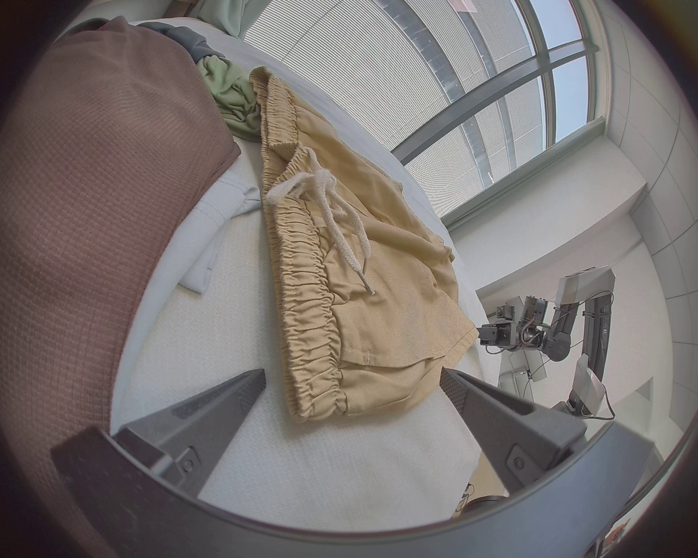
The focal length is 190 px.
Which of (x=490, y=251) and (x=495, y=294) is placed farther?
(x=495, y=294)

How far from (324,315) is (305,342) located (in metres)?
0.02

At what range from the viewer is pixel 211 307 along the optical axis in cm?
7.6

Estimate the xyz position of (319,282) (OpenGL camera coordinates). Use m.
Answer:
(-0.017, -0.001, -0.111)

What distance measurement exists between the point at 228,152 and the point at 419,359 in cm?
22.2

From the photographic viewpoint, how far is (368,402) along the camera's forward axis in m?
0.10

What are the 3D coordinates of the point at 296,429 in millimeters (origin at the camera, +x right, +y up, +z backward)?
(-26, -74, -76)

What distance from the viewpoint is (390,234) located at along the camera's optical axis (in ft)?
0.73

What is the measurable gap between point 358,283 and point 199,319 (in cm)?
9.9

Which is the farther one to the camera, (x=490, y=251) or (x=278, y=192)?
(x=490, y=251)

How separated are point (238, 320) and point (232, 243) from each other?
45 mm

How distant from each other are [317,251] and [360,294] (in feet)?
0.14

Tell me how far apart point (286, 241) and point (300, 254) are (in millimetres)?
11

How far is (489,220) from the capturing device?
1.64 metres

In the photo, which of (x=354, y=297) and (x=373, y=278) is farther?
(x=373, y=278)

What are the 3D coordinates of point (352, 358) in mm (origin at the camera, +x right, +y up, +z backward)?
(2, -44, -101)

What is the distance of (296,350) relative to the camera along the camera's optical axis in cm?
8.4

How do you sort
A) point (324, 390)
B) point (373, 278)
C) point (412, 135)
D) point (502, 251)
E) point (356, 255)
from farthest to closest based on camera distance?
point (502, 251) → point (412, 135) → point (373, 278) → point (356, 255) → point (324, 390)

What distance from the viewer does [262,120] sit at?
0.13 meters

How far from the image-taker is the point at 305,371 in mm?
82

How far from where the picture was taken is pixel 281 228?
109 millimetres

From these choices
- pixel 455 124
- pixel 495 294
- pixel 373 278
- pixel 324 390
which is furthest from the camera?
pixel 495 294

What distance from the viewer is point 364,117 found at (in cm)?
99.6
